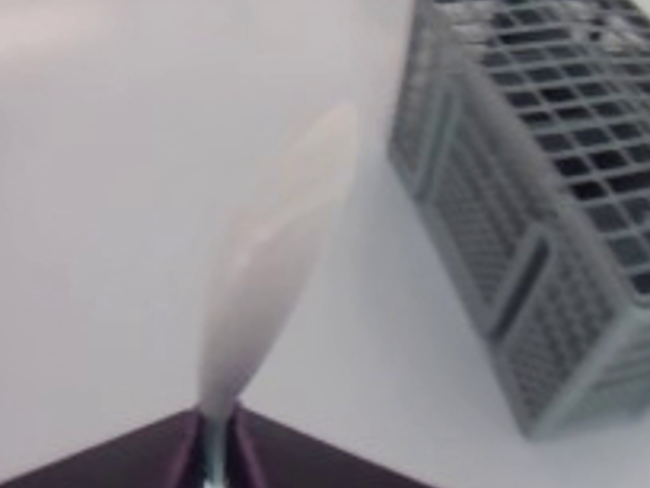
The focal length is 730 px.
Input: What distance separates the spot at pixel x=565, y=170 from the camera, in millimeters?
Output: 301 millimeters
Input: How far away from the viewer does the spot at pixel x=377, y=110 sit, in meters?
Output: 0.489 meters
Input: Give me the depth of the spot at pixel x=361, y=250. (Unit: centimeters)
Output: 40.6 centimeters
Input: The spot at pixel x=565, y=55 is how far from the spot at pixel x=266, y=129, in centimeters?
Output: 19.9 centimeters
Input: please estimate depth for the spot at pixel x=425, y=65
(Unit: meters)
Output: 0.382 meters
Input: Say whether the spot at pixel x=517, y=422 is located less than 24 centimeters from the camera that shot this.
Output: no
